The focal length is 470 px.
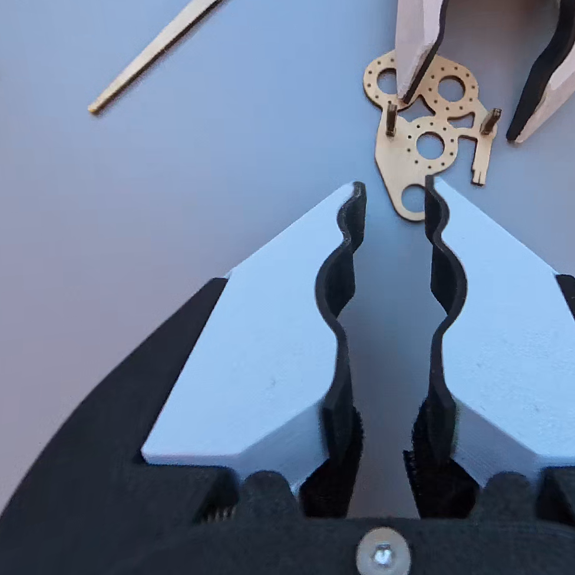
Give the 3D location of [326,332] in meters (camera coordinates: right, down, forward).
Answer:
(0.008, 0.007, 0.085)

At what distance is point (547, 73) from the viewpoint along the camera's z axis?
5.06 inches

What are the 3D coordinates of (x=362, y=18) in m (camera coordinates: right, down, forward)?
(0.028, -0.100, 0.163)

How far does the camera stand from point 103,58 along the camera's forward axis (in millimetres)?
174

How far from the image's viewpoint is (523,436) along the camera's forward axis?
6.3 centimetres

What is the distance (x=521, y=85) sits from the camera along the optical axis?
15.4 centimetres

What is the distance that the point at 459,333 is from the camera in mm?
79

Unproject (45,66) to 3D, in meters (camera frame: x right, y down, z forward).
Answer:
(-0.078, -0.076, 0.176)

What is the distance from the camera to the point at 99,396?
0.274 feet

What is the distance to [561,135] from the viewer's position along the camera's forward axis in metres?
0.15

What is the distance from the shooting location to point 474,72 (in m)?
0.16

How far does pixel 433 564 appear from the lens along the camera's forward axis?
0.168ft
